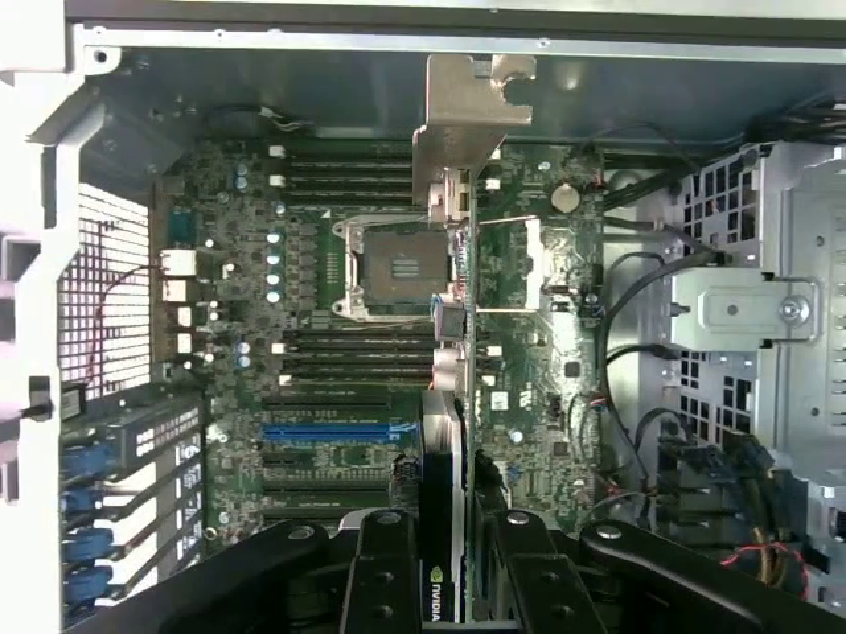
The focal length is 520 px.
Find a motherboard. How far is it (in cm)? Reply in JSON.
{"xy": [309, 280], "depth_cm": 36.6}
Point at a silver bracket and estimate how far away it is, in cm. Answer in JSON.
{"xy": [727, 309], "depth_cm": 29.7}
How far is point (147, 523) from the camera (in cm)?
28.8
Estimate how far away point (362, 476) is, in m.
0.373
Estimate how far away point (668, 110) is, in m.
0.304
